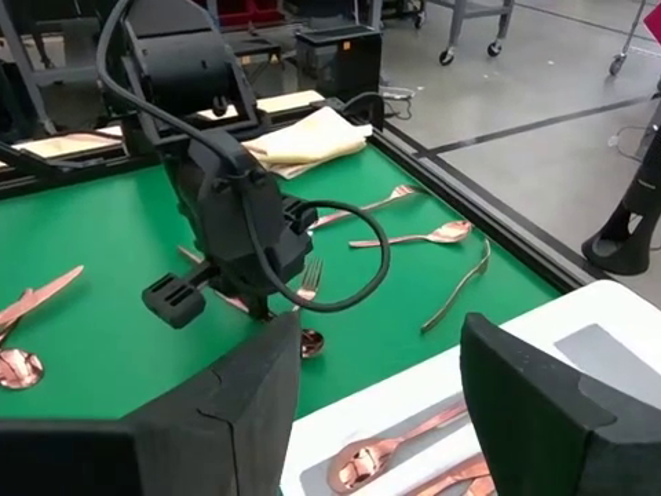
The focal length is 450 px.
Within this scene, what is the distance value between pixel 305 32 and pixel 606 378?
2.605 meters

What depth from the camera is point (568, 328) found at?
453mm

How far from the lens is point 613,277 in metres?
1.787

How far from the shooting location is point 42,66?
2.495 metres

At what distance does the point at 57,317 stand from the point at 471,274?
18.45 inches

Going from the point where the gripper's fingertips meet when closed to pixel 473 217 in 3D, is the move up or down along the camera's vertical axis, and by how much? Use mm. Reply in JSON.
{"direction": "up", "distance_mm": 61}

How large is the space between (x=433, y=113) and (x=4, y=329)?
2891mm

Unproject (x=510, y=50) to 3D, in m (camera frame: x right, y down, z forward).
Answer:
(1.653, -1.815, 4.043)

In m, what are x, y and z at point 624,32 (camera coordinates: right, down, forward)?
(3.038, -2.226, 4.506)

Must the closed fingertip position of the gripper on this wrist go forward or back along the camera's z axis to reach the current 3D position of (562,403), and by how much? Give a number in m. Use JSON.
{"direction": "back", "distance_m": 0.045}

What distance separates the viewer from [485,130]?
279.7 centimetres

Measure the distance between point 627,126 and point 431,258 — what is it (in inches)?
119.77

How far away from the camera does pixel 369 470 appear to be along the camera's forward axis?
34.6cm

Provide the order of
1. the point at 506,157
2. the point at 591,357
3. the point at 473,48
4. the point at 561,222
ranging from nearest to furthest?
the point at 591,357 < the point at 561,222 < the point at 506,157 < the point at 473,48

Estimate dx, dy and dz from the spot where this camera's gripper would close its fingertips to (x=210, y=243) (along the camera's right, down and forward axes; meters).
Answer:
(-0.093, -0.022, 0.191)

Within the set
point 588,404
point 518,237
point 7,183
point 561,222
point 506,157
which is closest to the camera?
point 588,404

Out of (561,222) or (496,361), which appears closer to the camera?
(496,361)

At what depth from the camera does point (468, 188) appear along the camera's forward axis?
2271mm

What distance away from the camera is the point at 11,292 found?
0.508 m

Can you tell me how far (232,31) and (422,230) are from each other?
3246mm

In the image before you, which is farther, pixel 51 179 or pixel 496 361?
pixel 51 179

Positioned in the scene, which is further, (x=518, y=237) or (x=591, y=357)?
(x=518, y=237)

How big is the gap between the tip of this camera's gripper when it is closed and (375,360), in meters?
0.348

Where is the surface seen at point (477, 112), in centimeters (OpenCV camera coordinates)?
(99.6, -91.9, 299.7)

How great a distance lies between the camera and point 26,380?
417 millimetres

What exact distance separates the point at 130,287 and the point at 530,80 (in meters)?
3.729

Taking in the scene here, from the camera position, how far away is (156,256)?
0.558 m
